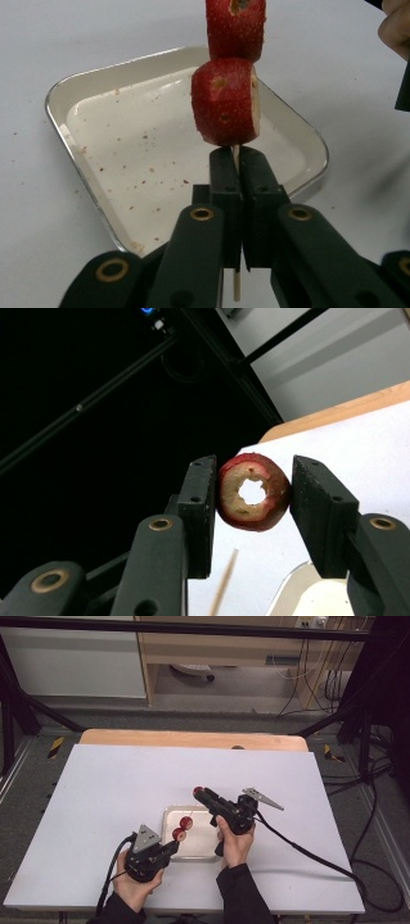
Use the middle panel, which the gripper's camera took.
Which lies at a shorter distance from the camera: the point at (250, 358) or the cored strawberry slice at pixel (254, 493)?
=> The cored strawberry slice at pixel (254, 493)
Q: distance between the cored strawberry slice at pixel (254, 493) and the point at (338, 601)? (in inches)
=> 9.4 in
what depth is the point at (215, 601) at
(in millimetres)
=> 300 mm
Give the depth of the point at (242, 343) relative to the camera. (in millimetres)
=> 1730 mm
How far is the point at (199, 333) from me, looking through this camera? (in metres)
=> 1.353 m
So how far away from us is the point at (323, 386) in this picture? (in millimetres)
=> 1577 mm
